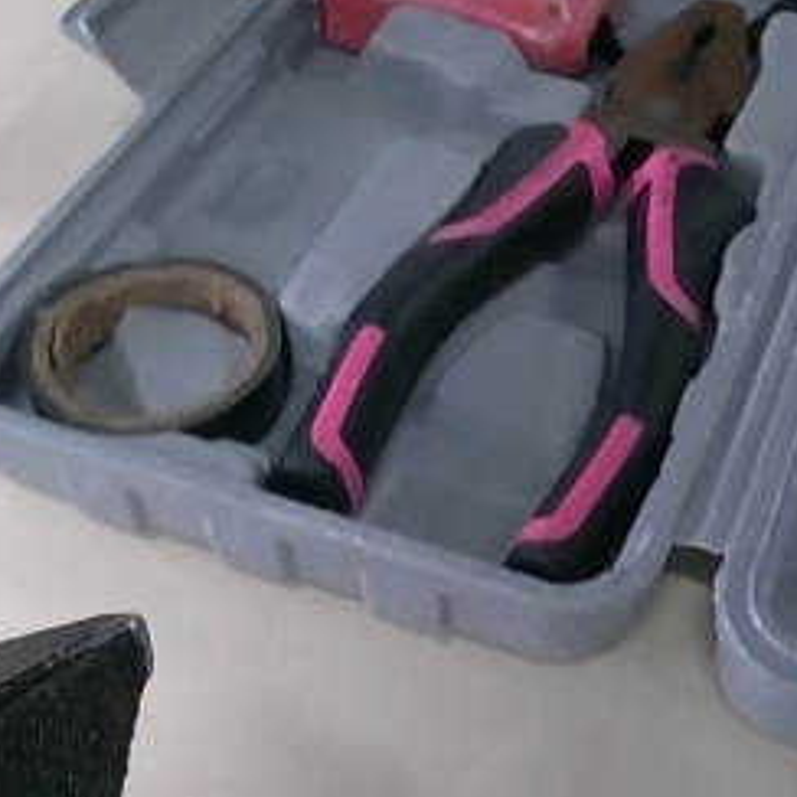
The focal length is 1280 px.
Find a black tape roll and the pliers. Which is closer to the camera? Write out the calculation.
Black tape roll: at (89, 308), depth ~ 21.9 cm
Pliers: at (648, 138), depth ~ 24.8 cm
Compare the depths: 21.9 < 24.8
Closer to the camera: black tape roll
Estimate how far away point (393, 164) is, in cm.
24.7
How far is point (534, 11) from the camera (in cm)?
27.1
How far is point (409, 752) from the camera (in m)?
0.18
